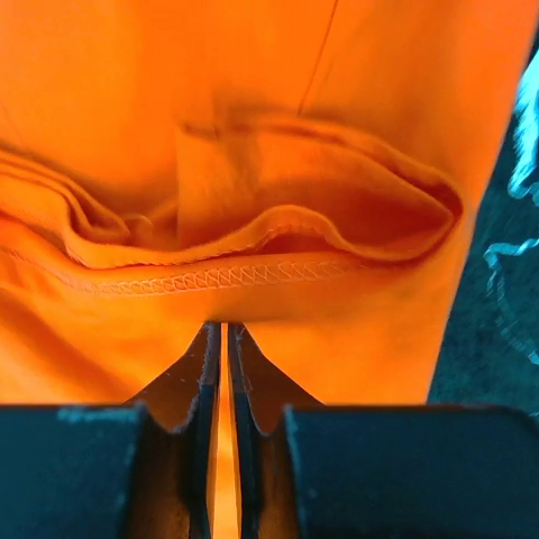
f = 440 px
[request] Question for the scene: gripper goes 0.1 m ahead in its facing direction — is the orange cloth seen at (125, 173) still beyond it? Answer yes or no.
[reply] no
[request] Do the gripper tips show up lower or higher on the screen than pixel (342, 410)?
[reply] higher
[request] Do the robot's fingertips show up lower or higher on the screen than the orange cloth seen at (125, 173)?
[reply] lower
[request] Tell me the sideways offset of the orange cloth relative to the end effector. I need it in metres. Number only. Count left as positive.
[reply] 0.035
